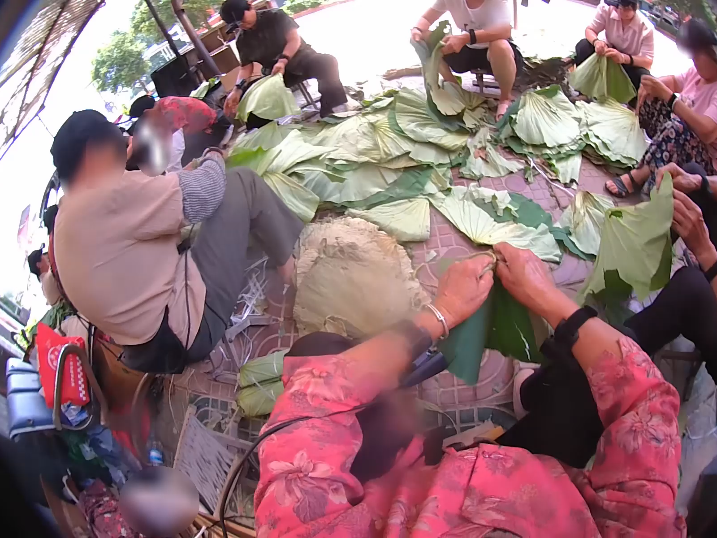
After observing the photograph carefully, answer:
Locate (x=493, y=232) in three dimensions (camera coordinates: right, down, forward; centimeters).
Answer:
(44.3, -11.8, 82.4)

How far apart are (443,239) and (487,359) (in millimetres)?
417

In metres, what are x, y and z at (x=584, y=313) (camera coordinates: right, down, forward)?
(0.289, 0.061, 0.264)

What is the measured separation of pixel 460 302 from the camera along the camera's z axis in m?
0.34

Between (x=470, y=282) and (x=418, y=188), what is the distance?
27.69 inches

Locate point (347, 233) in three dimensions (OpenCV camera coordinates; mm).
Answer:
(-36, -112, 880)

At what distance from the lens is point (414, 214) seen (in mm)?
933

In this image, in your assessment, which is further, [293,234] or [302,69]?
[302,69]

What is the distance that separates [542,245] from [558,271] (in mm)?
105

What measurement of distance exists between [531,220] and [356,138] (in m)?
0.76

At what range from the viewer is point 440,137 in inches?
37.66

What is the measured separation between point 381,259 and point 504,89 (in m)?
1.02

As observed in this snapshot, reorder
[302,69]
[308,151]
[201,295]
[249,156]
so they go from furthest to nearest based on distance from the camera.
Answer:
[302,69] → [308,151] → [249,156] → [201,295]

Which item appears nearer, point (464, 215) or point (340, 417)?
point (340, 417)

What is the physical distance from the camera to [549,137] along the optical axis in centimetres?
83.2

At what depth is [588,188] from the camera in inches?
29.84

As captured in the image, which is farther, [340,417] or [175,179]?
[175,179]

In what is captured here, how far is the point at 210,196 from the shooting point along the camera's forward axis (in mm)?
565

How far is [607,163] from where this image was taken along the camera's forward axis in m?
0.70

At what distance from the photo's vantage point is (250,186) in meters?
0.64

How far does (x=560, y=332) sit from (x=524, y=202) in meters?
0.71

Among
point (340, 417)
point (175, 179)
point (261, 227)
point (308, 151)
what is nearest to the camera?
point (340, 417)

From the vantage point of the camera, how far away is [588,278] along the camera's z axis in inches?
21.67
